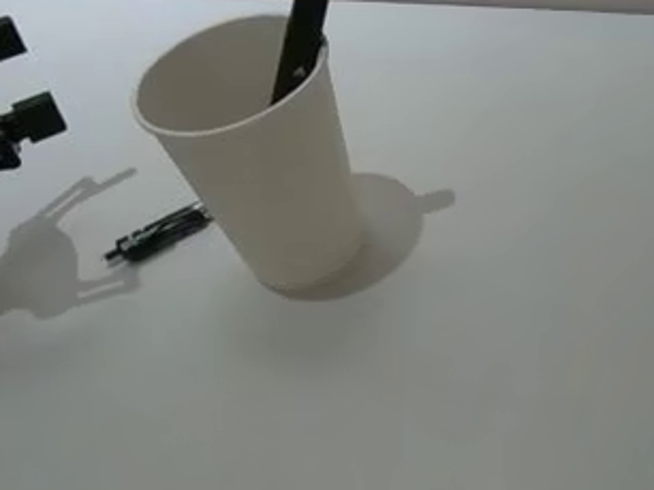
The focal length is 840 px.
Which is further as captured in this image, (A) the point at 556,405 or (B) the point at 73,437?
(B) the point at 73,437

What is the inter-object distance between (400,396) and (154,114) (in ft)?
0.552

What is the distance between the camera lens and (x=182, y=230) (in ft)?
1.628

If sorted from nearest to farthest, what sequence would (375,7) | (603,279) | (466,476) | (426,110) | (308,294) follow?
1. (466,476)
2. (603,279)
3. (308,294)
4. (426,110)
5. (375,7)

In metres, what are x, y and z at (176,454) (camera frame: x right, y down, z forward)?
(-0.068, 0.096, 0.389)

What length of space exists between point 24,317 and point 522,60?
332 mm

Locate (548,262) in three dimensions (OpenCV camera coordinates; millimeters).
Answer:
(110, 8, 409)

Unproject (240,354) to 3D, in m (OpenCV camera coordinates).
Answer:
(-0.042, 0.055, 0.423)

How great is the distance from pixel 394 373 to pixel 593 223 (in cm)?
12.9

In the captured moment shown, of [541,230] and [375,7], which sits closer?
[541,230]

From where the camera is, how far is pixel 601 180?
1.436 ft

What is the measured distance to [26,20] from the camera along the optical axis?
0.746 m

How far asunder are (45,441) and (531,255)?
254mm

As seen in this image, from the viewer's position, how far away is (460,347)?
386mm

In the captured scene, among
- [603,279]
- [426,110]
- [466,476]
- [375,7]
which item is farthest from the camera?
[375,7]

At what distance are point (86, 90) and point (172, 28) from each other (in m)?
0.082

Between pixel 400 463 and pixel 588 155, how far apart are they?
209mm

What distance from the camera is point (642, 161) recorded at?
0.439 m

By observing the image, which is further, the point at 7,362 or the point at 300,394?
the point at 7,362

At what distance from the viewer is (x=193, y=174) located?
376mm

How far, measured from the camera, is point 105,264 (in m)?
0.501

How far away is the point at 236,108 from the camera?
429 millimetres

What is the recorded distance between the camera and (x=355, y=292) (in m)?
0.431
